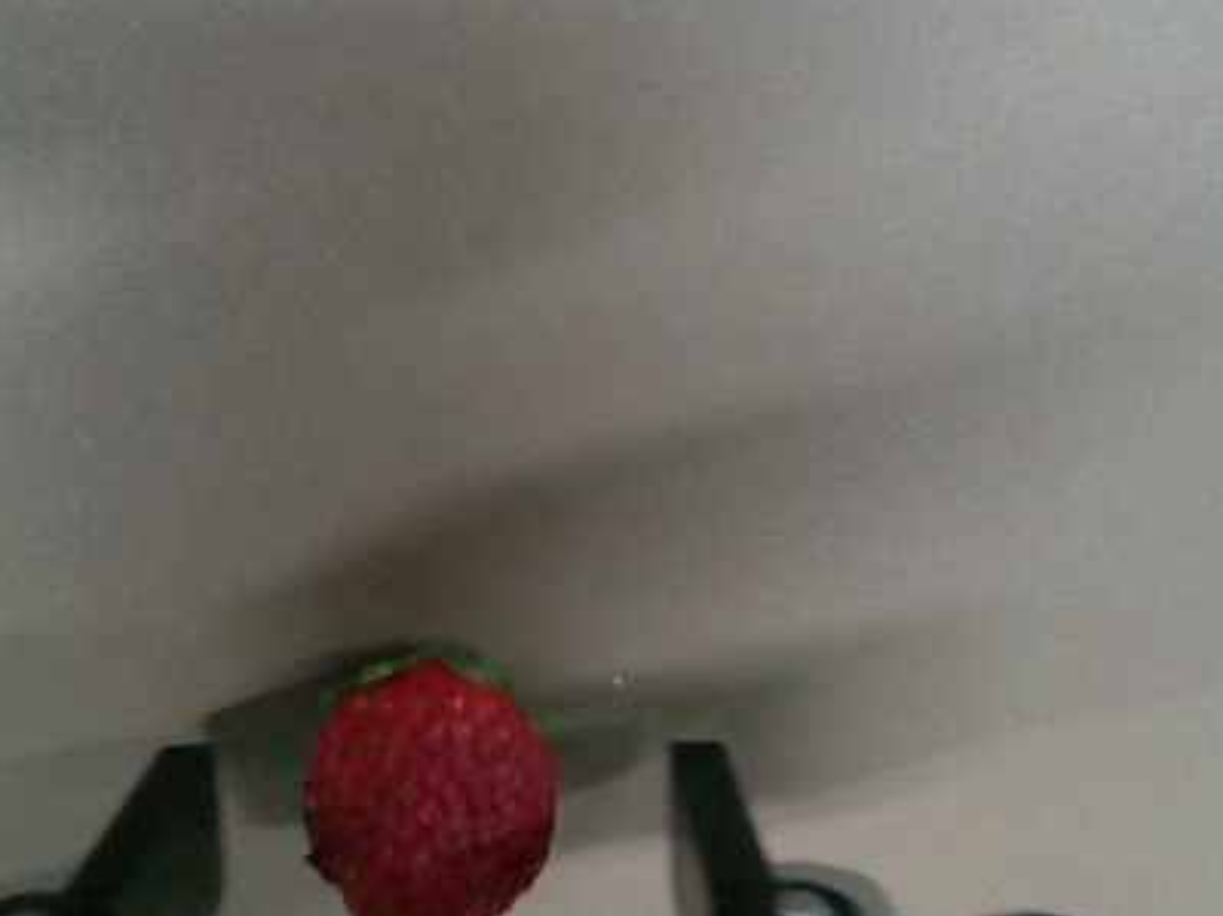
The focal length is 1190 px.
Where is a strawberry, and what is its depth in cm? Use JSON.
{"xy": [430, 785], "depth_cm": 13.7}
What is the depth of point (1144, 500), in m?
0.15
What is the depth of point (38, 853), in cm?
16.3
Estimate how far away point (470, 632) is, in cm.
15.1
